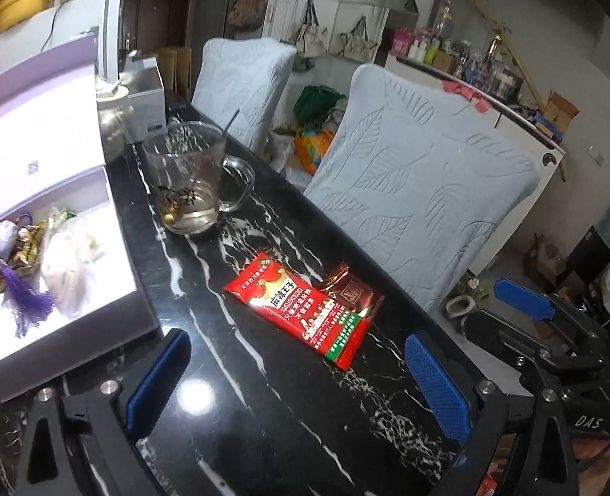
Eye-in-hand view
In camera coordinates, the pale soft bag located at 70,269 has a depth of 7.3 in.
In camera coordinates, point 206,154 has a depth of 8.5 in.
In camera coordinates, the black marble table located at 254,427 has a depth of 6.4 in.
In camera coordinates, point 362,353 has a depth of 8.8 in.
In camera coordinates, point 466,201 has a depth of 16.4 in.
